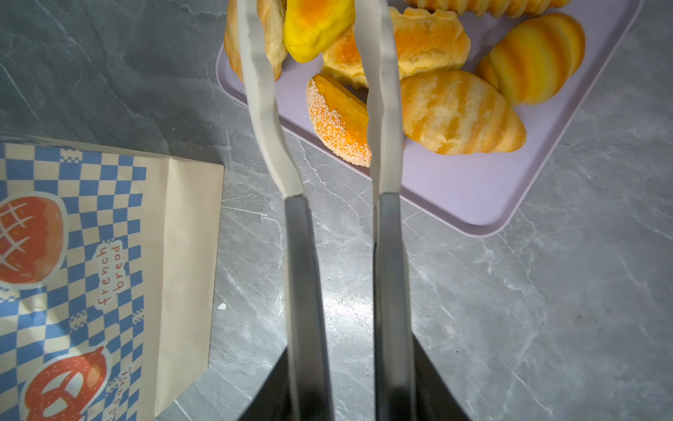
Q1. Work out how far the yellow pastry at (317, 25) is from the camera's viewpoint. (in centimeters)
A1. Around 20.4 centimeters.

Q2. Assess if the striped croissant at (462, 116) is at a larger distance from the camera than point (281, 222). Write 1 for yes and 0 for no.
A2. 0

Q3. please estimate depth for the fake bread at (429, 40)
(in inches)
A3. I'd estimate 8.5 inches.

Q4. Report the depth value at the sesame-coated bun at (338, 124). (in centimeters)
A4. The sesame-coated bun at (338, 124) sits about 21.9 centimeters away.

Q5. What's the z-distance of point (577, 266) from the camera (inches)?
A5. Maybe 9.7 inches.

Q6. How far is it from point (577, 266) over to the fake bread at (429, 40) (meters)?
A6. Roughly 0.264 meters in a straight line.

